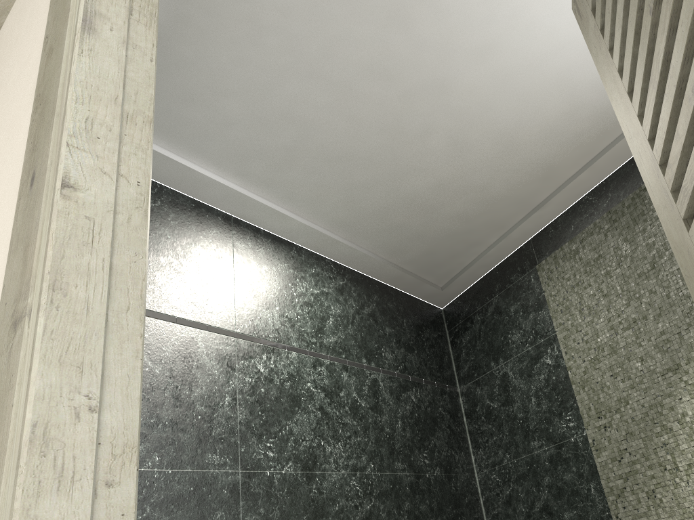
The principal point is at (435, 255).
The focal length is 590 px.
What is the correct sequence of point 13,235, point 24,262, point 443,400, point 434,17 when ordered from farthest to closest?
1. point 443,400
2. point 434,17
3. point 13,235
4. point 24,262

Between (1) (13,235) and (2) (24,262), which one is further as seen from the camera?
(1) (13,235)

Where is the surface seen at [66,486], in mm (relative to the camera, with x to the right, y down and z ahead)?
(-461, 288, 739)

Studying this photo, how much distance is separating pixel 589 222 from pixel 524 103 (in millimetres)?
936

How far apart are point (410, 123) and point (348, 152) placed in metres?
0.31

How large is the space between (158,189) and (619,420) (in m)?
2.37

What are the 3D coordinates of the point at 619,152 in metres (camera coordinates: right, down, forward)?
(0.92, -0.51, 2.95)

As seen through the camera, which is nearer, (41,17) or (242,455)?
(41,17)

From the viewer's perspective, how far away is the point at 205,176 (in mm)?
2532

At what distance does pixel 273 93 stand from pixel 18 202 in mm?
1331

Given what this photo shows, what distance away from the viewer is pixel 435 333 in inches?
162

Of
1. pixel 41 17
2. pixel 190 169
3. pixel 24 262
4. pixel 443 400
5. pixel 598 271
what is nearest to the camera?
pixel 24 262

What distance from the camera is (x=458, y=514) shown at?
3.47 meters

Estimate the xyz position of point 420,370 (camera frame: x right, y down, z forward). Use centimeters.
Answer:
(-10, 72, 375)

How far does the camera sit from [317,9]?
194 cm

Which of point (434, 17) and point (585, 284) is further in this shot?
point (585, 284)

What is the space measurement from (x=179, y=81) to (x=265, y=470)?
153cm

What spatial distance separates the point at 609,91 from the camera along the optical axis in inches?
57.0

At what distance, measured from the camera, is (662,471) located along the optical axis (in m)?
2.68

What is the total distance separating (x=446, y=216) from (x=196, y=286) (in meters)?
1.36

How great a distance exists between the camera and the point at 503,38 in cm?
219

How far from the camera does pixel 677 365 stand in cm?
267

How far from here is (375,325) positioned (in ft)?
11.5
